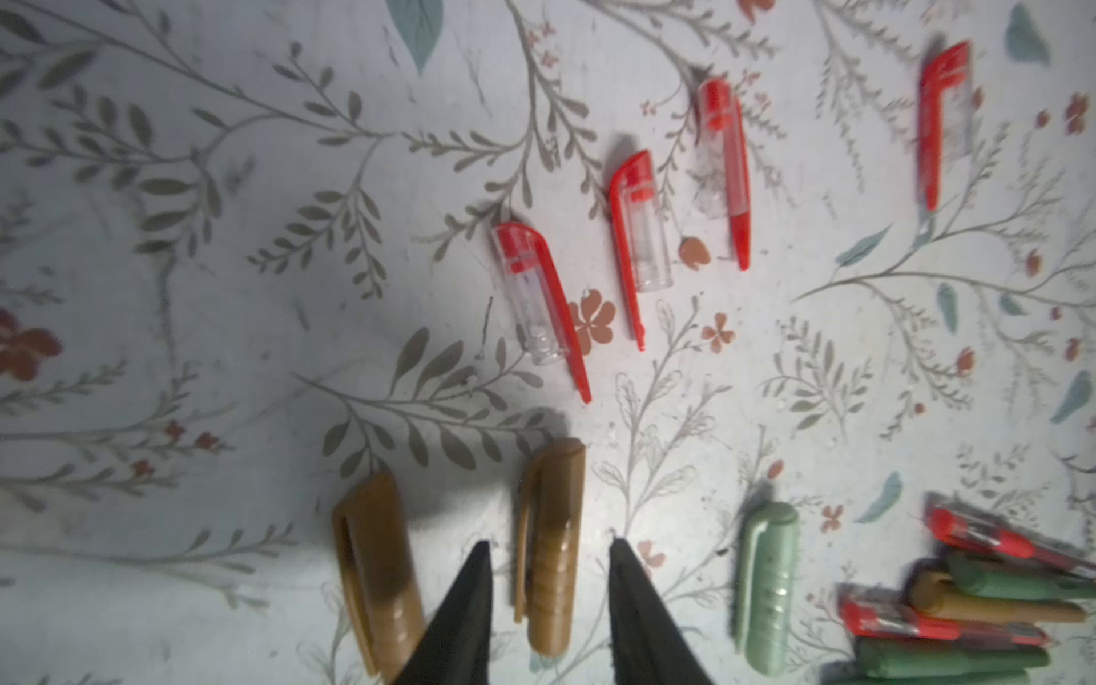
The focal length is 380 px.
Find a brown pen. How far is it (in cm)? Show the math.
Location: (553, 474)
Endpoints: (539, 652), (556, 440)
Size in the image = √((556 − 539)² + (652 − 440)²) = 213 px
Real size ≈ 5.7 cm
Distance = focal length × real size ÷ size in the image = 380 × 5.7 ÷ 213 = 10.2 cm
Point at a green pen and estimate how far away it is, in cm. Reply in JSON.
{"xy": [983, 576], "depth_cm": 16.0}
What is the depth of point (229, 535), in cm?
9.3
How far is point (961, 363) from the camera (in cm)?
16.3
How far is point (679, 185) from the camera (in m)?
0.115
